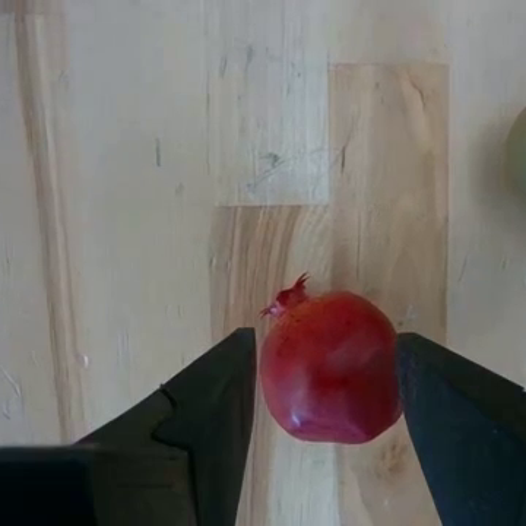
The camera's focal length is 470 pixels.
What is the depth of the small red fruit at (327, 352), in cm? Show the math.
Real span ≈ 4.2 cm
Opposite edges: (323, 295), (334, 441)
Span in the image = √((334 - 323)² + (441 - 295)²) = 146 px
Depth = focal length · real span / span in the image = 470 · 4.2 / 146 = 13.5 cm
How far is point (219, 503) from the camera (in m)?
0.073
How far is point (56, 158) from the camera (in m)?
0.157
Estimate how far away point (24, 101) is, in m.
0.155
